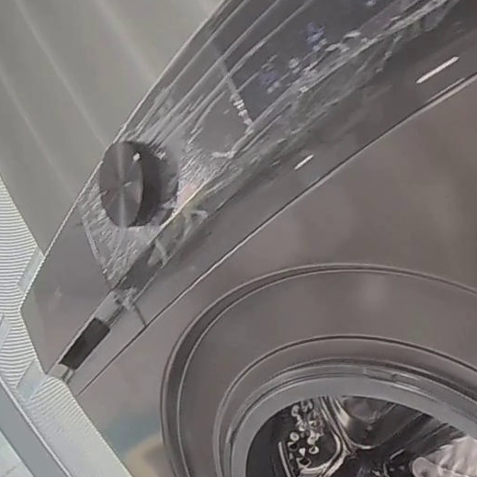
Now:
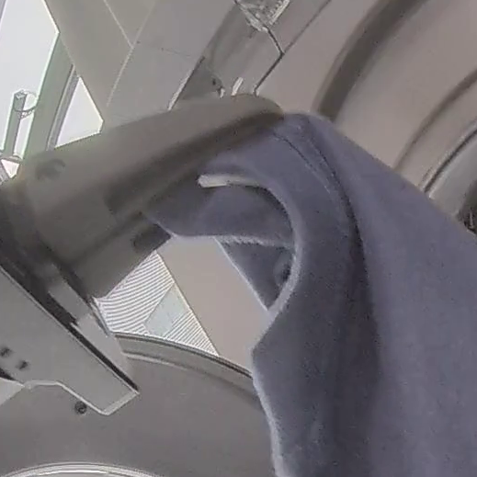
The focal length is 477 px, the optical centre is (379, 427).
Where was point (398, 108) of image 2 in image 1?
[220, 370]
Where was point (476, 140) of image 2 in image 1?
[263, 402]
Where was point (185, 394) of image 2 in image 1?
out of view
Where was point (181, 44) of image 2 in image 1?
[77, 294]
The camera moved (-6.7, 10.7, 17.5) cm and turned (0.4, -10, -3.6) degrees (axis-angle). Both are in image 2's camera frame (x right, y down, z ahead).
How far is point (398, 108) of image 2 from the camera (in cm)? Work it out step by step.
Same point in image 1: (220, 370)
Lens distortion: too large to triangulate
Depth ~ 20.5 cm
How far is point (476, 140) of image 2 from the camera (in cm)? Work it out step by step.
Same point in image 1: (263, 402)
Lens distortion: too large to triangulate
Depth ~ 18.9 cm
